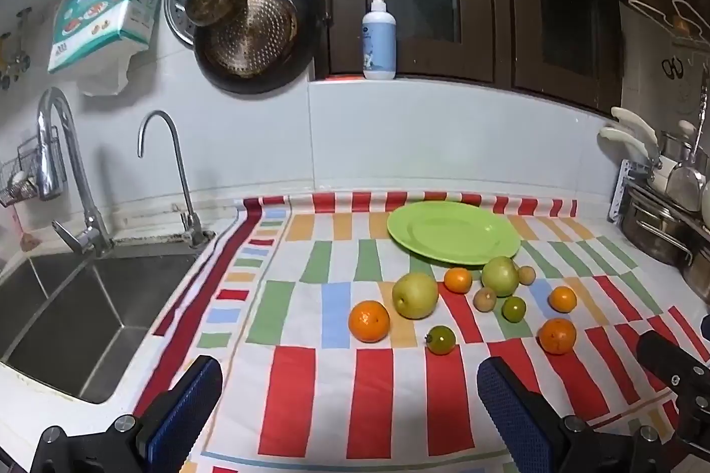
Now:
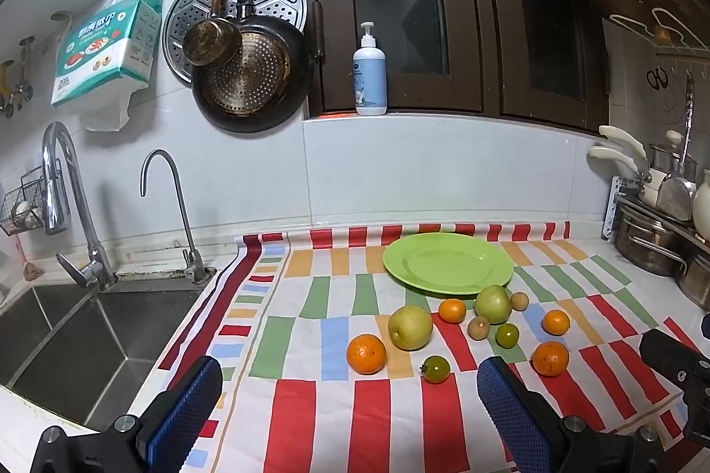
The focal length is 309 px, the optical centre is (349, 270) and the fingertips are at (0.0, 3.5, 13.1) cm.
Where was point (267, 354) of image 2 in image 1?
[266, 319]
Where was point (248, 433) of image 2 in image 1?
[244, 403]
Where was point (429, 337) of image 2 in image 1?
[434, 306]
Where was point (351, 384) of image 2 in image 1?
[352, 352]
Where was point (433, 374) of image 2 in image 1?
[438, 345]
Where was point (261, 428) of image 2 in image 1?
[258, 397]
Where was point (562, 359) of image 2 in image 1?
[570, 336]
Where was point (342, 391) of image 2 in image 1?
[343, 359]
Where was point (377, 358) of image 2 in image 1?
[380, 325]
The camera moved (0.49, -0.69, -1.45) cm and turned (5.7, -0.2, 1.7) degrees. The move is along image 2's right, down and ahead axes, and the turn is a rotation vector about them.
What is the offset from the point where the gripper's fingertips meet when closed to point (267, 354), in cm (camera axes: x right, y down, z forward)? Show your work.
In image 1: (266, 319)
Lens distortion: small
Without the rotation = (266, 319) rotated by (-5.7, 0.2, -1.7) degrees = (267, 354)
Parallax in x = 267 − 267 = 0 px, too small to triangulate
Estimated depth ≈ 33.5 cm
Right of the camera ≈ -9.3 cm
Down from the camera ≈ 9.5 cm
From the fingertips = (right, down, depth) − fingertips = (-9.3, 9.5, 33.5) − (0.0, 3.5, 13.1) = (-9.3, 6.0, 20.4) cm
Would closing now pinch that exact spot? no
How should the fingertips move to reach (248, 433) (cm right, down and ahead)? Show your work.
In image 1: (244, 403)
Lens distortion: too large to triangulate
Estimated depth ≈ 24.3 cm
Right of the camera ≈ -9.2 cm
Down from the camera ≈ 14.9 cm
From the fingertips = (right, down, depth) − fingertips = (-9.2, 14.9, 24.3) − (0.0, 3.5, 13.1) = (-9.2, 11.4, 11.2) cm
Would closing now pinch that exact spot? no
